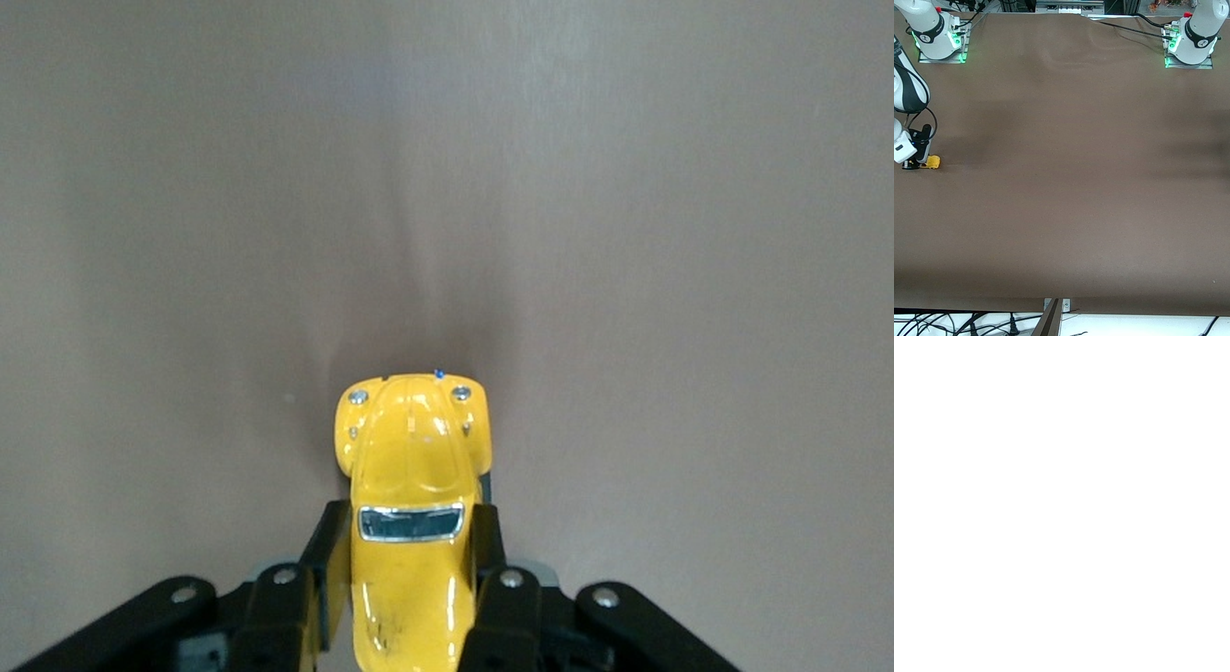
Operator: I want to know how far the spot at (616,283) is from the camera.
(a) 7 cm
(b) 11 cm
(c) 18 cm
Robot: c
Operator: So how far away from us is the spot at (43,229) in this picture?
(a) 8 cm
(b) 17 cm
(c) 4 cm
(d) 35 cm
Robot: b
Operator: Depth reading at the car at (410,462)?
(a) 4 cm
(b) 7 cm
(c) 15 cm
(d) 10 cm
Robot: c
